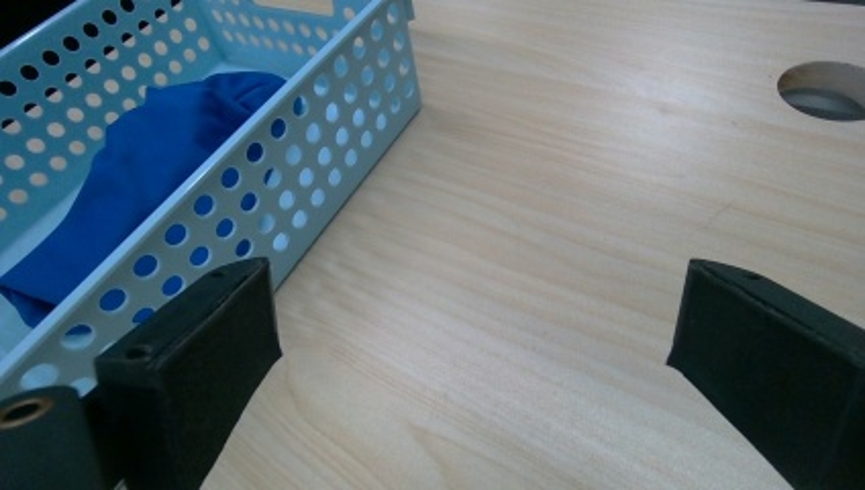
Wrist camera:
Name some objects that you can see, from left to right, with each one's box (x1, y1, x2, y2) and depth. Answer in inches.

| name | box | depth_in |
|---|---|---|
| blue cloth | [0, 71, 284, 327] | 8.9 |
| light blue plastic basket | [0, 0, 420, 396] | 8.7 |

